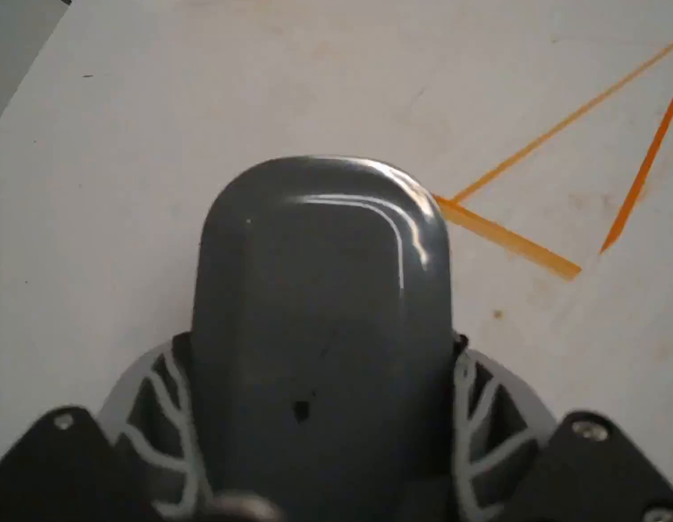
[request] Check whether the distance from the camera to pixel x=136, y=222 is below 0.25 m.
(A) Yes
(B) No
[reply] (A)
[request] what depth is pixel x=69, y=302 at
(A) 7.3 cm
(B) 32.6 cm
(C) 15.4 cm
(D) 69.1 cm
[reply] (C)
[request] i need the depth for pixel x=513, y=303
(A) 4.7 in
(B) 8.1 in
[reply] (A)
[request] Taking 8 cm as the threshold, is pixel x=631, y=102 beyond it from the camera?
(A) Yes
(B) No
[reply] (A)
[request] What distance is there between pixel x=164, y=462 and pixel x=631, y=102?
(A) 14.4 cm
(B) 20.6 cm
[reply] (A)
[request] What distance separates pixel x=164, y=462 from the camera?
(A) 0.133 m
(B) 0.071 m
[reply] (B)
